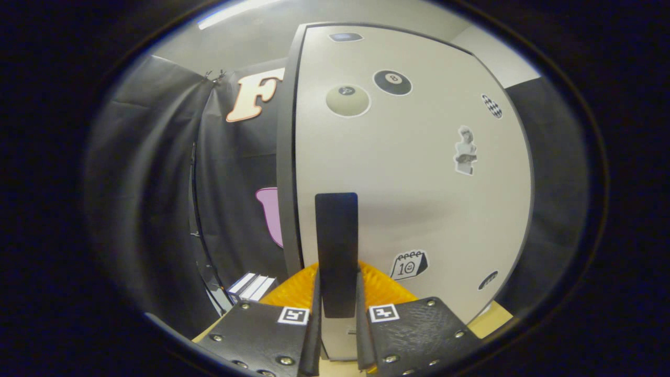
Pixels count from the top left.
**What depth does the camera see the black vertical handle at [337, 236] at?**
4.7 in.

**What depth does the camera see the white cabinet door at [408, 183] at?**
5.7 in.

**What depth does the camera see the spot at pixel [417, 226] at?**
5.9 in.

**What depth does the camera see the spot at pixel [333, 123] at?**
5.4 in.

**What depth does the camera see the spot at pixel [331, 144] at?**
5.5 in.

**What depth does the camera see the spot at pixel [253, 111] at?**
22.6 in.

